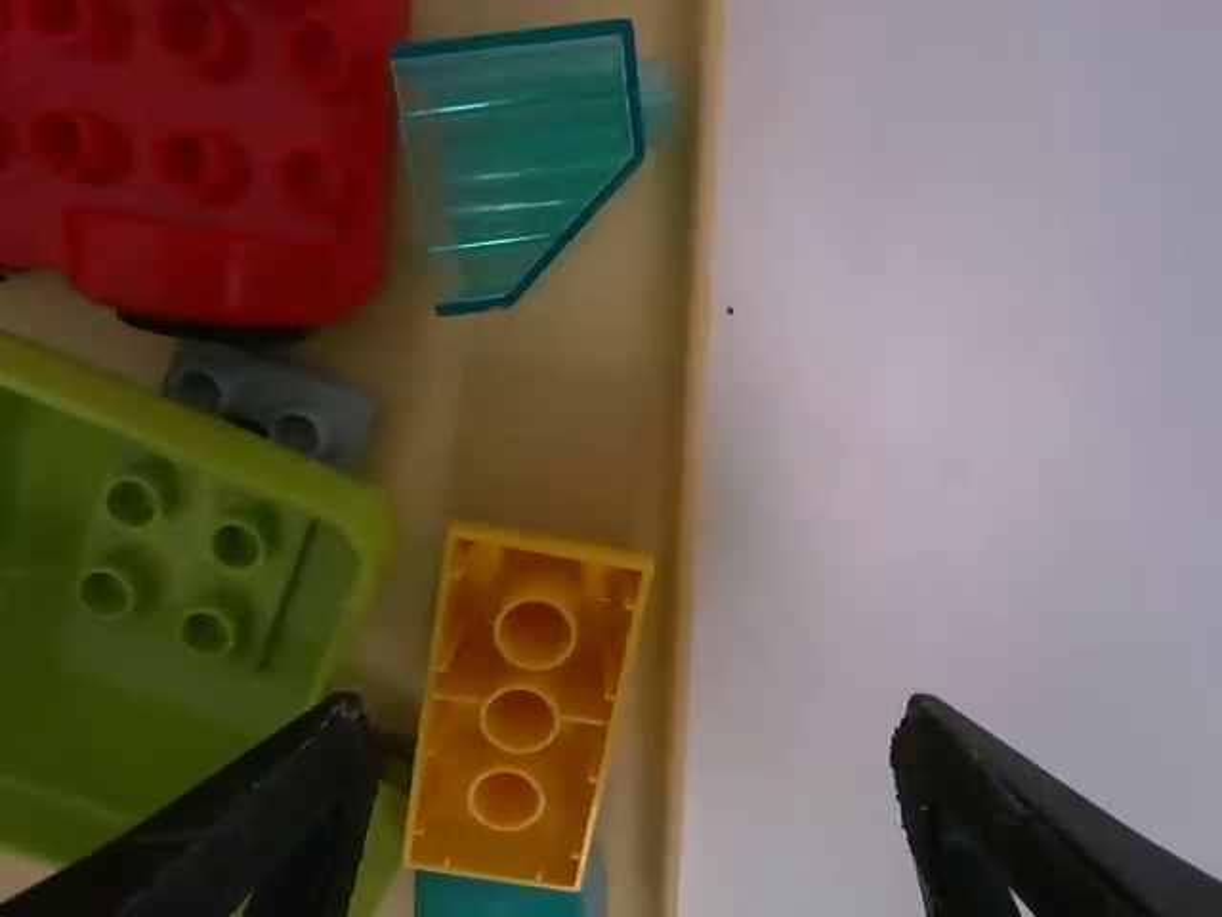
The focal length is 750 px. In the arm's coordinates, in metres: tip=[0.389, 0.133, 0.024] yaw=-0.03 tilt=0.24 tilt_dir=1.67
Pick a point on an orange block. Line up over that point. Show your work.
Orange block: pixel (520, 709)
Where the gripper would land: (635, 647)
Error right in the image ~ -0.020 m
Error up in the image ~ -0.013 m
Image right, in the arm's axes = (cos(yaw), sin(yaw)) = (cos(-0.03), sin(-0.03)) = (1.000, -0.030)
Image up, in the arm's axes = (-sin(yaw), cos(yaw)) = (0.030, 1.000)
Move = error right * image right + error up * image up = -0.020 * (1.000, -0.030) + (-0.013) * (0.030, 1.000) = (-0.020, -0.012) m
Target = tip + move = (0.389, 0.133) + (-0.020, -0.012) = (0.369, 0.121) m
Distance to move = sqrt((-0.020)**2 + (-0.012)**2) = 0.023 m
Lined up already (within 0.02 m)? 0.023 >= 0.02, so no
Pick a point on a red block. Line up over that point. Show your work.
Red block: pixel (212, 172)
Where the gripper would land: (635, 647)
Error right in the image ~ -0.053 m
Error up in the image ~ 0.070 m
Image right, in the arm's axes = (cos(yaw), sin(yaw)) = (cos(-0.03), sin(-0.03)) = (1.000, -0.030)
Image up, in the arm's axes = (-sin(yaw), cos(yaw)) = (0.030, 1.000)
Move = error right * image right + error up * image up = -0.053 * (1.000, -0.030) + 0.070 * (0.030, 1.000) = (-0.051, 0.072) m
Target = tip + move = (0.389, 0.133) + (-0.051, 0.072) = (0.338, 0.205) m
Distance to move = sqrt((-0.051)**2 + 0.072**2) = 0.088 m
Lined up already (within 0.02 m)? 0.088 >= 0.02, so no
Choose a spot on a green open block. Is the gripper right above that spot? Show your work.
Green open block: pixel (115, 612)
Where the gripper would land: (635, 647)
Error right in the image ~ -0.086 m
Error up in the image ~ 0.004 m
Image right, in the arm's axes = (cos(yaw), sin(yaw)) = (cos(-0.03), sin(-0.03)) = (1.000, -0.030)
Image up, in the arm's axes = (-sin(yaw), cos(yaw)) = (0.030, 1.000)
Move = error right * image right + error up * image up = -0.086 * (1.000, -0.030) + 0.004 * (0.030, 1.000) = (-0.086, 0.007) m
Target = tip + move = (0.389, 0.133) + (-0.086, 0.007) = (0.303, 0.140) m
Distance to move = sqrt((-0.086)**2 + 0.007**2) = 0.086 m
Lined up (within 0.02 m)? 0.086 >= 0.02, so no
